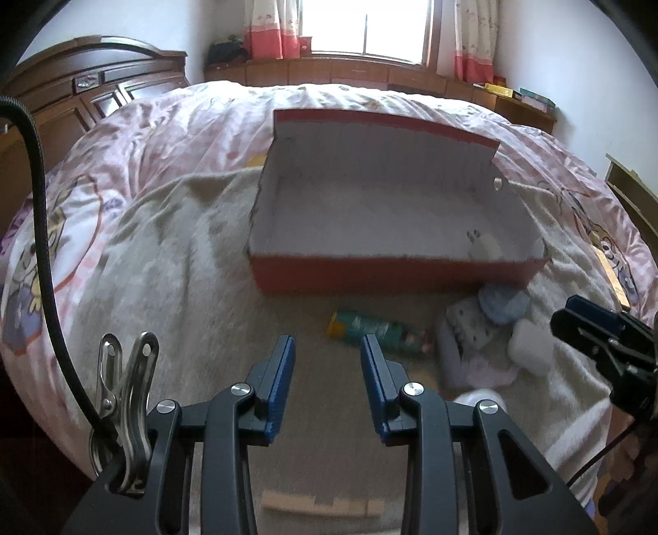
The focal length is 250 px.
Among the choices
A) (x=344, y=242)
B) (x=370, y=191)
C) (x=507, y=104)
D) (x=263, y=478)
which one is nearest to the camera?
(x=263, y=478)

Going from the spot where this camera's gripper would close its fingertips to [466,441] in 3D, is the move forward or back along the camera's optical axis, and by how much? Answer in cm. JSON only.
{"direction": "back", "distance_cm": 7.0}

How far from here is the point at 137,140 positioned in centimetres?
38.4

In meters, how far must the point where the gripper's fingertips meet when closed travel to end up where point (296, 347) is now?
0.05

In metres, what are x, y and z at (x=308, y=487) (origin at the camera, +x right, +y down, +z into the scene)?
(-0.014, 0.134, 0.120)

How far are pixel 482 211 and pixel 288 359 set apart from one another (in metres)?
0.31

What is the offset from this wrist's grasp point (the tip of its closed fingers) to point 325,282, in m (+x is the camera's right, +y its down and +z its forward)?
(-0.003, -0.030, 0.057)

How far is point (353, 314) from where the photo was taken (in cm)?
18.3

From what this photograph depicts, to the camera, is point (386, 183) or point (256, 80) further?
point (256, 80)

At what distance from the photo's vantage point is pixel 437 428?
58mm

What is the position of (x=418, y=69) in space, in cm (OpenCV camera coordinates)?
(83.7, -195.0, 167.9)

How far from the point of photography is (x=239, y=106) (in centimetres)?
45.3

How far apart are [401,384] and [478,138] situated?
298 millimetres

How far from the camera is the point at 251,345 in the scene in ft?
0.57

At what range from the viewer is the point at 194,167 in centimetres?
32.4

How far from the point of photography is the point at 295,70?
1.68 metres

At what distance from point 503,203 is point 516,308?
0.479ft

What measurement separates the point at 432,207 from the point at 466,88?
8.764ft

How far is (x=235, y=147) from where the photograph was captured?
0.37 metres

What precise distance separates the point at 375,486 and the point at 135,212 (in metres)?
0.39

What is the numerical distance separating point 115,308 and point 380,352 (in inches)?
8.44

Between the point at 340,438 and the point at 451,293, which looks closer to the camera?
the point at 340,438

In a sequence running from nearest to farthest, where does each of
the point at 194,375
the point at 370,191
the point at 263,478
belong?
the point at 263,478 < the point at 194,375 < the point at 370,191

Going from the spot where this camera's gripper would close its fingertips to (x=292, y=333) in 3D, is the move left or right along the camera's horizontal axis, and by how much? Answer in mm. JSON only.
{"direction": "left", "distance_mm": 27}

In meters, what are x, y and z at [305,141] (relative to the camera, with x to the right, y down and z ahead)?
(-0.027, -0.149, 0.251)

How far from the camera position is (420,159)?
0.887ft

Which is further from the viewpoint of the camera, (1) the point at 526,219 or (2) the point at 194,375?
(1) the point at 526,219
